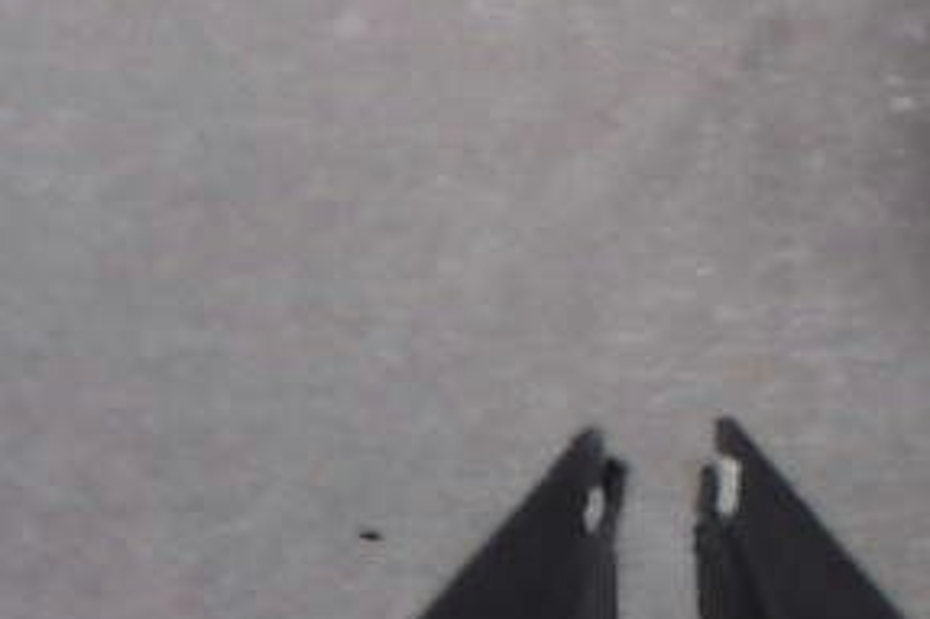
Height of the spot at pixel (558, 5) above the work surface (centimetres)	0
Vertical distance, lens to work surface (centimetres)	21
